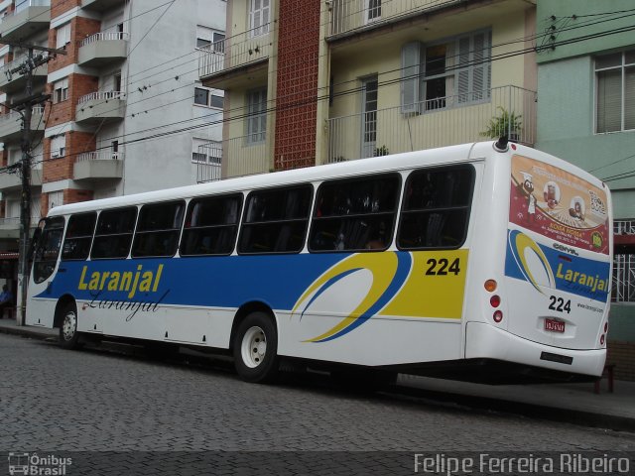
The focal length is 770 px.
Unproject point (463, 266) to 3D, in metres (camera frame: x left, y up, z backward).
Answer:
(-1.71, -0.33, -9.00)

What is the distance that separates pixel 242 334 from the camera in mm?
12203

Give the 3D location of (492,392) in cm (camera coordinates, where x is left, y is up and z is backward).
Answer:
(-275, -243, -1208)

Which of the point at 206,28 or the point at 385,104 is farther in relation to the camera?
the point at 206,28

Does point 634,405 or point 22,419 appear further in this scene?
point 634,405

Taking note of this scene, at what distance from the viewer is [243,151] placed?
77.9 feet

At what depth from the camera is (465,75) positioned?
57.1 ft

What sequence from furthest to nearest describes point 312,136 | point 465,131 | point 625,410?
1. point 312,136
2. point 465,131
3. point 625,410

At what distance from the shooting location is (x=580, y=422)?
32.3 ft

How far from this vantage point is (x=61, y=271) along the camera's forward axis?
17594mm

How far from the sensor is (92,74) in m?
36.9

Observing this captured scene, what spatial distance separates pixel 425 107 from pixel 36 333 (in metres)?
13.2

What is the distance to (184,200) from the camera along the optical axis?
1391 centimetres

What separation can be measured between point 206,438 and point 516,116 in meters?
10.9

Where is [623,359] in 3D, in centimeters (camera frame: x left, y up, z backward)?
(-559, -222, -1404)

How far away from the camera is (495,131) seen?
16016mm

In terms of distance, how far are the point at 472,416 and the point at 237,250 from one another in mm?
4761

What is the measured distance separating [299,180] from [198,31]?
90.1 feet

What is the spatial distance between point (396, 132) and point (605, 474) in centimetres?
1292

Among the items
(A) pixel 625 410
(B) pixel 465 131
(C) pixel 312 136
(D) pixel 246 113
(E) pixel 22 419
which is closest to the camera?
(E) pixel 22 419

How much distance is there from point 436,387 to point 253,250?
367 cm

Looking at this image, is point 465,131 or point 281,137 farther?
point 281,137

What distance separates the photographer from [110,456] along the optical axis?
6570mm
